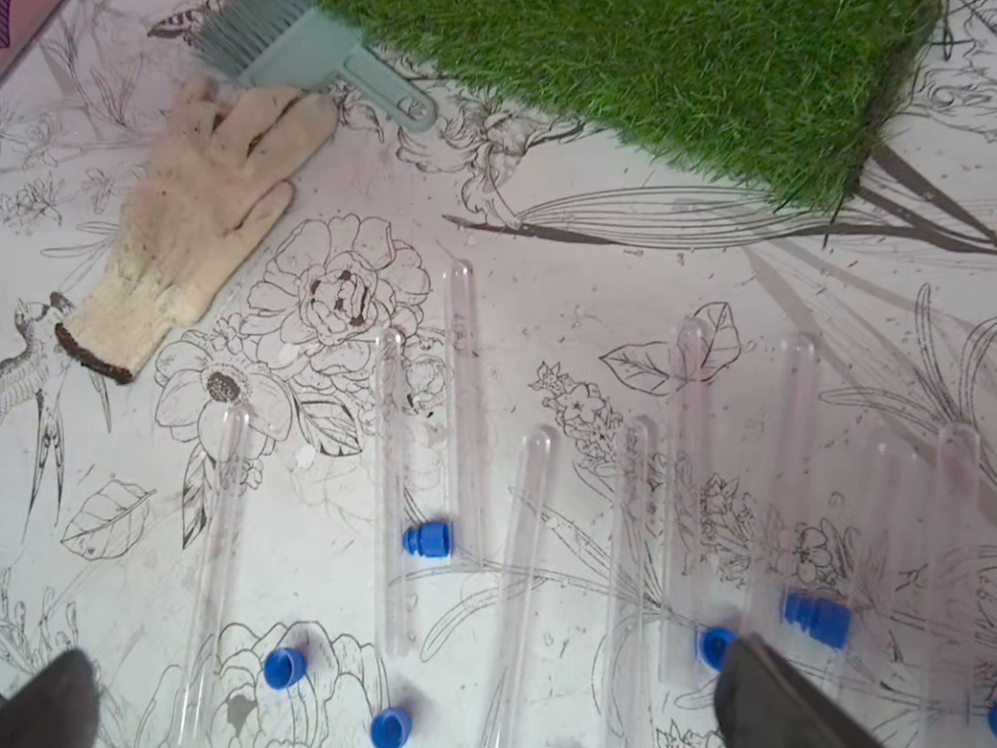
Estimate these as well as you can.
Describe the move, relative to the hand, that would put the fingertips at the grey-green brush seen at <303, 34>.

7.8 cm left, 5.3 cm up and 41.7 cm forward

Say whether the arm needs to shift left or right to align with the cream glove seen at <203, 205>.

Left

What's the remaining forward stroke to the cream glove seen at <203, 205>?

32.6 cm

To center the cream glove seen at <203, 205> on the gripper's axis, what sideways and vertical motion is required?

13.2 cm left and 3.3 cm down

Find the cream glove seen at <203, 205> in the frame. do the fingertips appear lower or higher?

Lower

